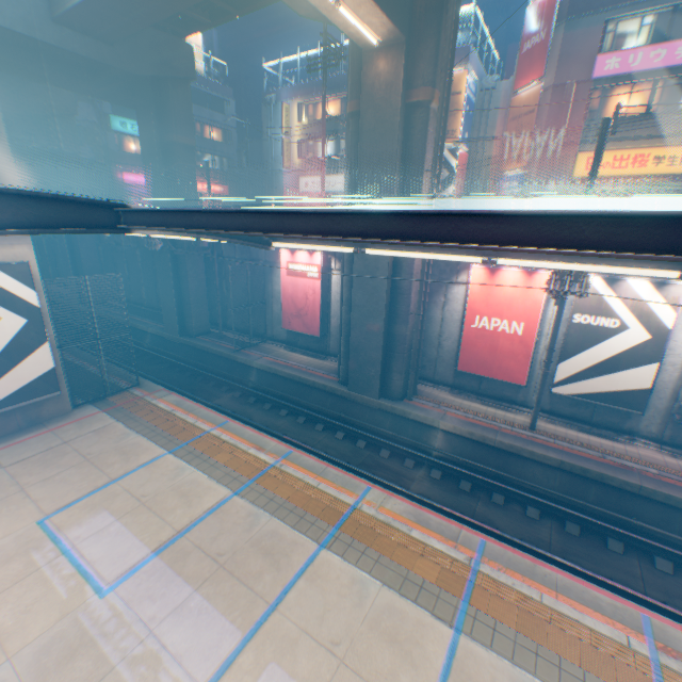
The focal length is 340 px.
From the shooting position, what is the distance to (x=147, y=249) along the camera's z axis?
84.7 feet

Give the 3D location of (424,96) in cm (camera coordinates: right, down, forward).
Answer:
(269, -787, 1097)

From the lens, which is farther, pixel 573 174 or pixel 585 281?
pixel 573 174

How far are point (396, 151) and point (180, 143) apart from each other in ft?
43.0

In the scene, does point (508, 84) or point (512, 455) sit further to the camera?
point (508, 84)

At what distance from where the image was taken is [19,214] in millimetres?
4031

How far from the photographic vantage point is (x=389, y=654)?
19.0ft

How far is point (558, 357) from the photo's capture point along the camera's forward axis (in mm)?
12250

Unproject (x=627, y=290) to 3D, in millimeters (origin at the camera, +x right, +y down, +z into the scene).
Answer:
(9020, -1596, 10750)

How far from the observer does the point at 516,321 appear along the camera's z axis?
41.6 ft

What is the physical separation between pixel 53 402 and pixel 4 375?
7.35 ft

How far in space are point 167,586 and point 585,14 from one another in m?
29.5

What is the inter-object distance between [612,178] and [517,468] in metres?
18.0

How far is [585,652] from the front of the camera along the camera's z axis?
5.93m

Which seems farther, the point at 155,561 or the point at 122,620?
the point at 155,561

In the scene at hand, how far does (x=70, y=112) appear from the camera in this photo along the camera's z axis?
24297mm

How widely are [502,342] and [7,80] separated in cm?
2890

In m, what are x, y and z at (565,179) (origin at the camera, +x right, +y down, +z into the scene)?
(13.12, -9.44, 19.94)

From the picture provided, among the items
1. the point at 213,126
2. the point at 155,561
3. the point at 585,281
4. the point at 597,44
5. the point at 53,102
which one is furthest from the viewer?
the point at 213,126

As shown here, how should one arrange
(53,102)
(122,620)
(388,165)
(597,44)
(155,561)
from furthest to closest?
(53,102) > (597,44) > (388,165) > (155,561) > (122,620)

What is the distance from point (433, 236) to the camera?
2.64 metres

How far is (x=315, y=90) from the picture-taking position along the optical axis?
29.7 metres

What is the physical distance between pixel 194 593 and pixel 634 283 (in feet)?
46.9
